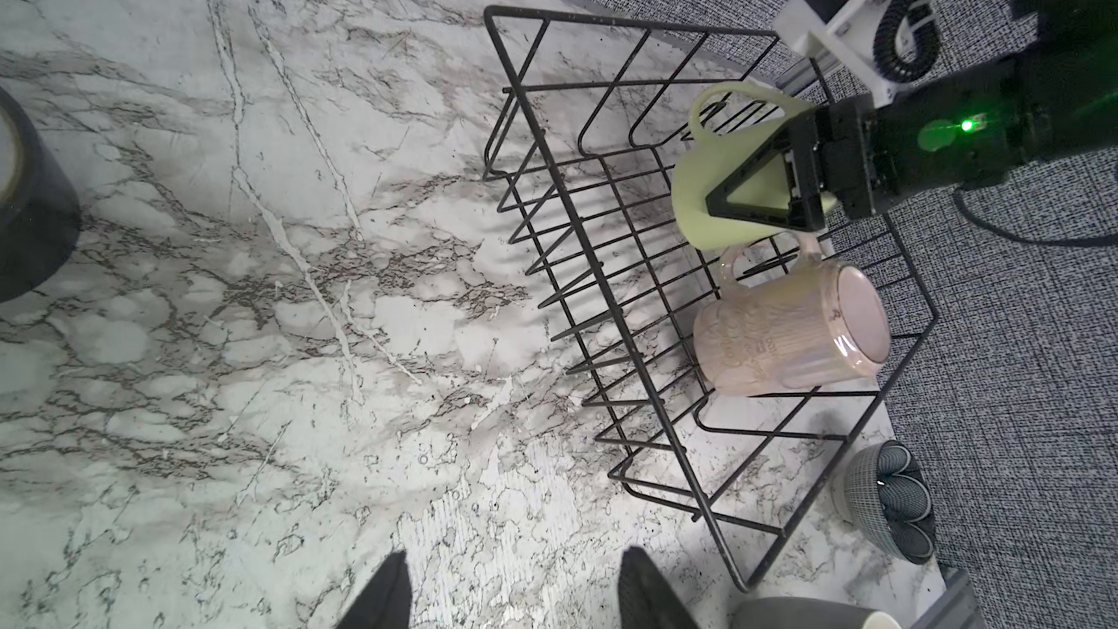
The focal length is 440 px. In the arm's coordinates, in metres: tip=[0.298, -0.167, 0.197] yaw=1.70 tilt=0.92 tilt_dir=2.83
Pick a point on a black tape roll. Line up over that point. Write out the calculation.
Black tape roll: at (23, 252)
Spot straight below the gripper: (345, 523)
Offset right in the picture ≈ -0.154 m
Offset up in the picture ≈ 0.111 m
Picture right, in the arm's axes = (cos(yaw), sin(yaw)) = (cos(1.70), sin(1.70)) = (-0.129, 0.992)
Picture up, in the arm's axes = (-sin(yaw), cos(yaw)) = (-0.992, -0.129)
Move = offset right × picture right + offset up × picture up = -0.154 × (-0.129, 0.992) + 0.111 × (-0.992, -0.129) = (-0.090, -0.167) m
Target = tip + move = (0.298, -0.167) + (-0.090, -0.167) = (0.208, -0.334) m
Length of the move = √((-0.090)² + (-0.167)²) = 0.190 m
Already lined up (within 0.02 m)? 0.190 ≥ 0.02, so no
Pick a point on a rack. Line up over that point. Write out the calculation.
Rack: at (586, 195)
Spot straight below the gripper: (345, 523)
Offset right in the picture ≈ 0.191 m
Offset up in the picture ≈ 0.268 m
Picture right, in the arm's axes = (cos(yaw), sin(yaw)) = (cos(1.70), sin(1.70)) = (-0.129, 0.992)
Picture up, in the arm's axes = (-sin(yaw), cos(yaw)) = (-0.992, -0.129)
Move = offset right × picture right + offset up × picture up = 0.191 × (-0.129, 0.992) + 0.268 × (-0.992, -0.129) = (-0.290, 0.155) m
Target = tip + move = (0.298, -0.167) + (-0.290, 0.155) = (0.008, -0.012) m
Length of the move = √((-0.290)² + 0.155²) = 0.329 m
Already lined up (within 0.02 m)? 0.329 ≥ 0.02, so no
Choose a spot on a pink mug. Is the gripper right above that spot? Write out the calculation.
Pink mug: at (790, 334)
Spot straight below the gripper: (345, 523)
Offset right in the picture ≈ 0.284 m
Offset up in the picture ≈ 0.119 m
Picture right, in the arm's axes = (cos(yaw), sin(yaw)) = (cos(1.70), sin(1.70)) = (-0.129, 0.992)
Picture up, in the arm's axes = (-sin(yaw), cos(yaw)) = (-0.992, -0.129)
Move = offset right × picture right + offset up × picture up = 0.284 × (-0.129, 0.992) + 0.119 × (-0.992, -0.129) = (-0.155, 0.266) m
Target = tip + move = (0.298, -0.167) + (-0.155, 0.266) = (0.143, 0.099) m
Length of the move = √((-0.155)² + 0.266²) = 0.308 m
Lined up (within 0.02 m)? 0.308 ≥ 0.02, so no
